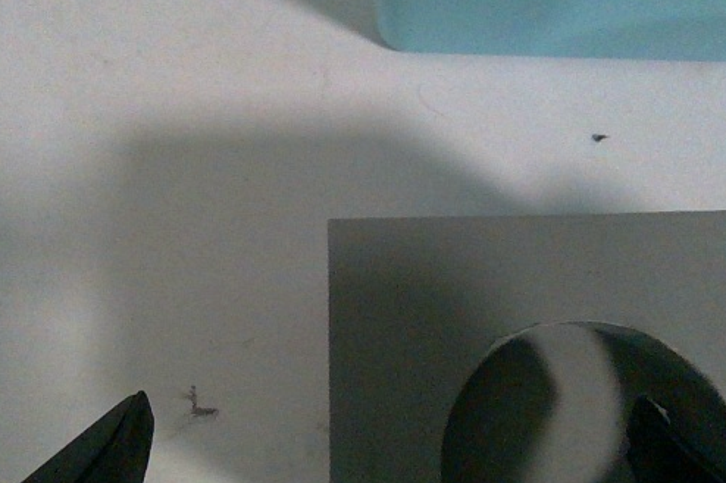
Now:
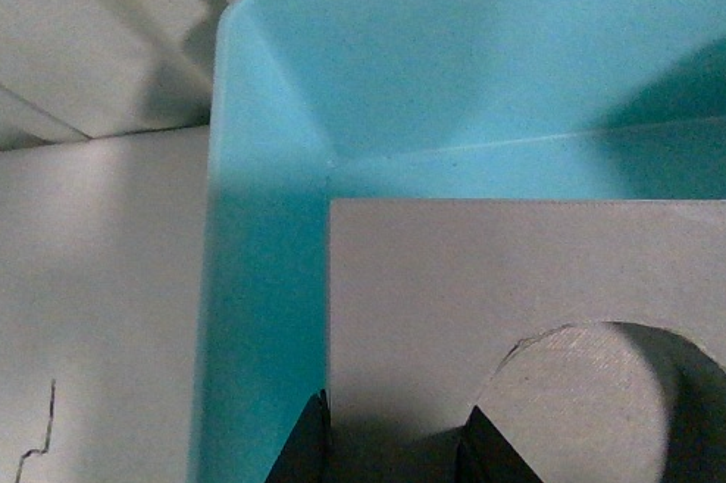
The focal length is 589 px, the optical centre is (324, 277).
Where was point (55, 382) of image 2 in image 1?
out of view
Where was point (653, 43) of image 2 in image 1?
out of view
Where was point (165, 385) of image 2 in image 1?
out of view
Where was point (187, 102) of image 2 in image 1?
out of view
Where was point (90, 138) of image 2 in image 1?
out of view
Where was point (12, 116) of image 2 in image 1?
out of view
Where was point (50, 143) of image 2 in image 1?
out of view
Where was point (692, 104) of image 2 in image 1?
out of view
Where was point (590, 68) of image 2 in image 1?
out of view
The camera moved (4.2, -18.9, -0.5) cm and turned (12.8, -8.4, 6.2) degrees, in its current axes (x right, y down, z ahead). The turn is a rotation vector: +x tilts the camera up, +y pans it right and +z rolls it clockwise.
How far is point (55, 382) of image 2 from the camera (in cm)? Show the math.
In image 1: out of view, so can't triangulate
Depth ≈ 28.3 cm
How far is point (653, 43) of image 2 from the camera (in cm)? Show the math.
In image 1: out of view, so can't triangulate
Depth ≈ 20.3 cm
